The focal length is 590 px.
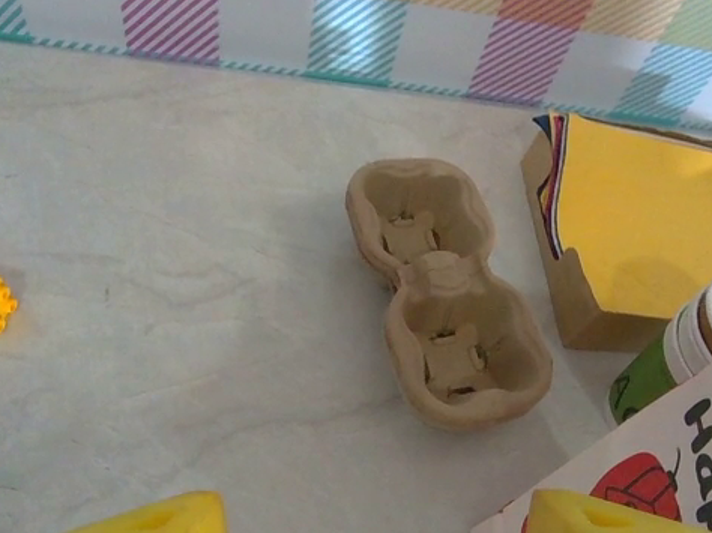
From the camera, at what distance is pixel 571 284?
0.465 metres

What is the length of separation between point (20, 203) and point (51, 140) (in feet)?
0.227

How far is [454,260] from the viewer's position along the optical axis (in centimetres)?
42.1

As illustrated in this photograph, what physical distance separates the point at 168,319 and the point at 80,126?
20.5 cm

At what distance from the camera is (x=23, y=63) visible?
0.543 metres

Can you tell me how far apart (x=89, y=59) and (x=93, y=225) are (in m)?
0.196

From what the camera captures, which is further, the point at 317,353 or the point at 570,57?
the point at 570,57

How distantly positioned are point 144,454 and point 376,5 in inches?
17.38

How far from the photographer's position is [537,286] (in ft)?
1.648

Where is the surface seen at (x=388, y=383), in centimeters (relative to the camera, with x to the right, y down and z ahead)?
(2.4, 8.6, 42.7)

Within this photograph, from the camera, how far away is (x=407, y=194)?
47.7 centimetres

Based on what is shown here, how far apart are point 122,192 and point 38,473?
225 mm

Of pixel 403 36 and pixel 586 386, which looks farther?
pixel 403 36

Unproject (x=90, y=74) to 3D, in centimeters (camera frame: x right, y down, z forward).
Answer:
(-24.1, -17.4, 55.1)

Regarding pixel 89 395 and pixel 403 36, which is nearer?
pixel 89 395

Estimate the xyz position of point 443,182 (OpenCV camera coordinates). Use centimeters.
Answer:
(7.1, -6.7, 47.5)

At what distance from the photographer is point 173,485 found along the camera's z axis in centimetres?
36.2

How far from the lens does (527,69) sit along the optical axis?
24.81 inches

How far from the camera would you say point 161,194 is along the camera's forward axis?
0.488 m

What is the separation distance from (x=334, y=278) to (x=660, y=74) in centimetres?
44.4

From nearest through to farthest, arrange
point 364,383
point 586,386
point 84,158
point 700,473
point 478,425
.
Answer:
point 700,473 → point 478,425 → point 364,383 → point 586,386 → point 84,158

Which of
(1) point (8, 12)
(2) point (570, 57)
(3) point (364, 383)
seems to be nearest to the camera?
(3) point (364, 383)

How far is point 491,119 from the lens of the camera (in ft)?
2.024
